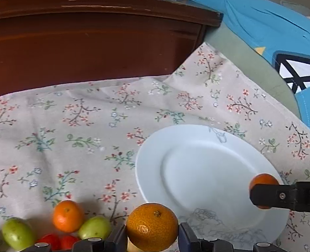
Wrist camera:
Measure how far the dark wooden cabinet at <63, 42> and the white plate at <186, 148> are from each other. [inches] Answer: 9.5 inches
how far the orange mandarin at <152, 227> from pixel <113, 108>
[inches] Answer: 10.1 inches
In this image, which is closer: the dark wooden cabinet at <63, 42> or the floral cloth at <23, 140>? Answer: The floral cloth
